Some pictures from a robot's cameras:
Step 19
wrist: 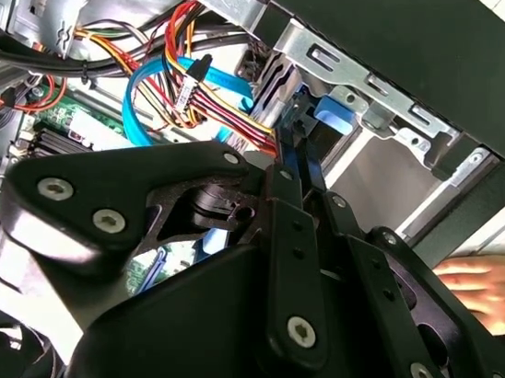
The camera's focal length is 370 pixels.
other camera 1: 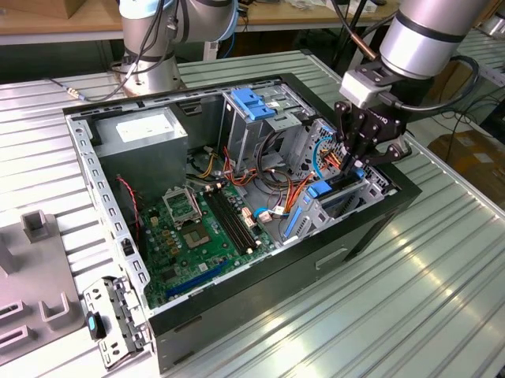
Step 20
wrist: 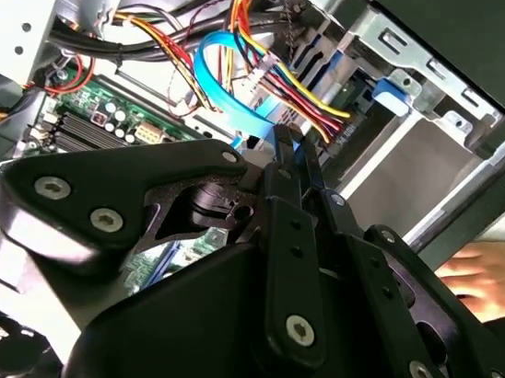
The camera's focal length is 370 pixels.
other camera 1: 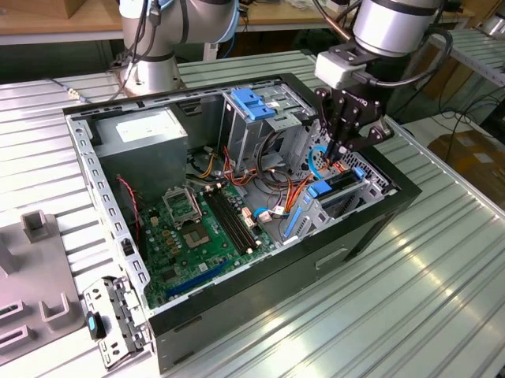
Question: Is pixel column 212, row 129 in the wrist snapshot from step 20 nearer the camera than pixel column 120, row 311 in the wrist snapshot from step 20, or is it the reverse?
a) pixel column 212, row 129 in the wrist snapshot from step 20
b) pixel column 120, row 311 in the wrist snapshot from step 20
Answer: b) pixel column 120, row 311 in the wrist snapshot from step 20

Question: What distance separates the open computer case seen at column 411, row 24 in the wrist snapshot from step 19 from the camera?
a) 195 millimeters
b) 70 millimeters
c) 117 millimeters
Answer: c) 117 millimeters

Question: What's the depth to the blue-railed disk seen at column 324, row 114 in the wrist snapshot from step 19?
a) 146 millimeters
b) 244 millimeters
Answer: a) 146 millimeters

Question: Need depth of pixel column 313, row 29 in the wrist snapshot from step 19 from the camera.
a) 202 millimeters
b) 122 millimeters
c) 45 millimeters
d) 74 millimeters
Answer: b) 122 millimeters

